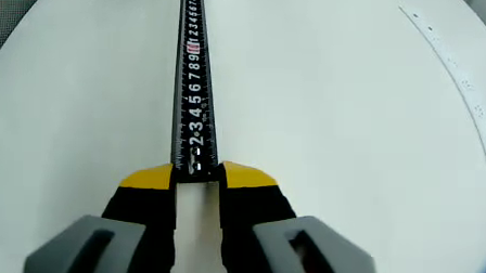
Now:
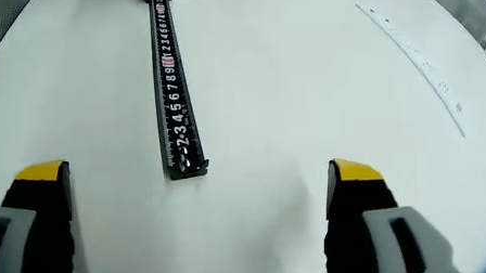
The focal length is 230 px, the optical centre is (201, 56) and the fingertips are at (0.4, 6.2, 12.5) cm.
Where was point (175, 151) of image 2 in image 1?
[186, 150]
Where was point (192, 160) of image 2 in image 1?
[204, 163]
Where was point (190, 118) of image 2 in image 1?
[209, 114]
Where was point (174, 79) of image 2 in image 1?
[197, 68]
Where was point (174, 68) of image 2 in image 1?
[199, 56]
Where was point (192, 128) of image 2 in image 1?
[210, 126]
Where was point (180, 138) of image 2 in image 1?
[194, 136]
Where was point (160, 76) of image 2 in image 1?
[182, 63]
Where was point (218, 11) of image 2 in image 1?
out of view
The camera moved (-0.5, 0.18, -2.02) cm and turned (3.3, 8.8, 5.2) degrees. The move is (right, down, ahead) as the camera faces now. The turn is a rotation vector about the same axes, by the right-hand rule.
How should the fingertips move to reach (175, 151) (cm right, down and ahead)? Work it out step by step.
Same point in image 1: (186, 150)
Lens distortion: small
With the camera's turn undone = (186, 150) rotated by (-3.3, -8.8, -5.2) degrees = (159, 171)
Shift in y = 171 - 151 = 20 px
Pixels from centre = 171 - 56 = 115 px
Depth = (focal length × move down - pixels from centre × move ahead) / shift = (230 × 0.18 - 115 × (-2.02)) / 20 = (41.4 - (-232.3)) / 20 = 273.7 / 20 = 13.7 cm
Right of the camera ≈ -1.7 cm
Down from the camera ≈ 6.0 cm
Offset = (right, down, depth) - fingertips = (-1.7, 6.0, 13.7) - (0.4, 6.2, 12.5) = (-2.1, -0.2, 1.2) cm
Between the fingers? maybe
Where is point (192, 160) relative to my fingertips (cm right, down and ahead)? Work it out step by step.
Same point in image 1: (204, 163)
Lens distortion: small
With the camera's turn undone = (204, 163) rotated by (-3.3, -8.8, -5.2) degrees = (179, 181)
Shift in y = 181 - 160 = 21 px
Pixels from centre = 181 - 56 = 125 px
Depth = (focal length × move down - pixels from centre × move ahead) / shift = (230 × 0.18 - 125 × (-2.02)) / 21 = (41.4 - (-252.5)) / 21 = 293.9 / 21 = 14.0 cm
Right of the camera ≈ -0.6 cm
Down from the camera ≈ 6.8 cm
Offset = (right, down, depth) - fingertips = (-0.6, 6.8, 14.0) - (0.4, 6.2, 12.5) = (-1.0, 0.6, 1.5) cm
Between the fingers? maybe
